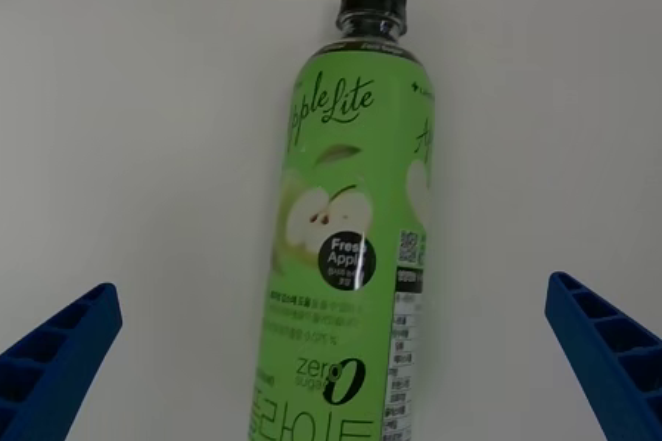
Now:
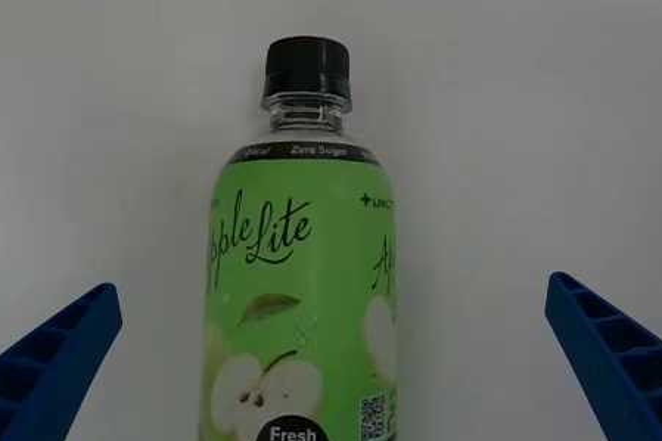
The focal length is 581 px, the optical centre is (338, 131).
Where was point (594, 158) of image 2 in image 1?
[598, 92]
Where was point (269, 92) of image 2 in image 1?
[343, 10]
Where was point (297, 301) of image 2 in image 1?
[359, 150]
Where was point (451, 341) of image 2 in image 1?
[470, 227]
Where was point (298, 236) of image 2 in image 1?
[363, 104]
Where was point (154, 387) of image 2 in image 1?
[228, 245]
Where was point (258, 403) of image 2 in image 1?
[324, 222]
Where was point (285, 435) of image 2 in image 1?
[343, 245]
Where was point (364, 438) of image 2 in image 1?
[401, 259]
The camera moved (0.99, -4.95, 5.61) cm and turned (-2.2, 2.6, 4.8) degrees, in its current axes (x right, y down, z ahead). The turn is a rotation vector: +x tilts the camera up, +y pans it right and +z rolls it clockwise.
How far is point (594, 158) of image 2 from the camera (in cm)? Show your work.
Same point in image 1: (598, 92)
Lens distortion: small
Corrected for the turn = (598, 92) rotated by (2.2, -2.6, -4.8) degrees = (563, 50)
Shift in y = 50 - 158 = -108 px
Pixels from centre = 50 - 131 = -81 px
Depth = (focal length · move down - pixels from centre · move ahead) / shift = (581 · (-4.95) - (-81) · 5.61) / (-108) = (-2875.95 - (-454.41)) / (-108) = -2421.54 / (-108) = 22.4 cm
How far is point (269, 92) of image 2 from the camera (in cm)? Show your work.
Same point in image 1: (343, 10)
Lens distortion: small
Corrected for the turn = (343, 10) rotated by (2.2, -2.6, -4.8) degrees = (305, -12)
Shift in y = -12 - 92 = -104 px
Pixels from centre = -12 - 131 = -143 px
Depth = (focal length · move down - pixels from centre · move ahead) / shift = (581 · (-4.95) - (-143) · 5.61) / (-104) = (-2875.95 - (-802.23)) / (-104) = -2073.72 / (-104) = 19.9 cm
